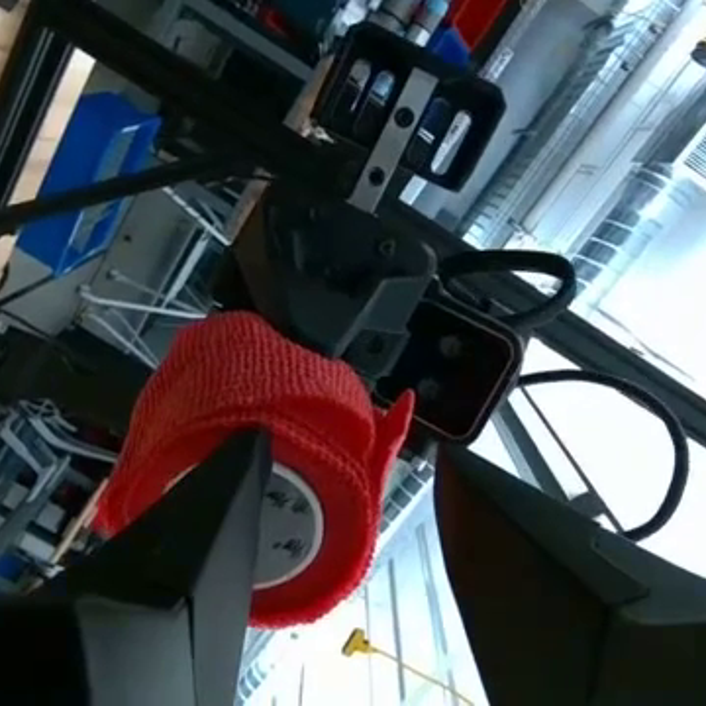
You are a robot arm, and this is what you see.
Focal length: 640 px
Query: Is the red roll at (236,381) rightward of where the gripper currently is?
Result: No
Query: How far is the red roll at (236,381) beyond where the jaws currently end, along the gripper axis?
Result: 11 mm
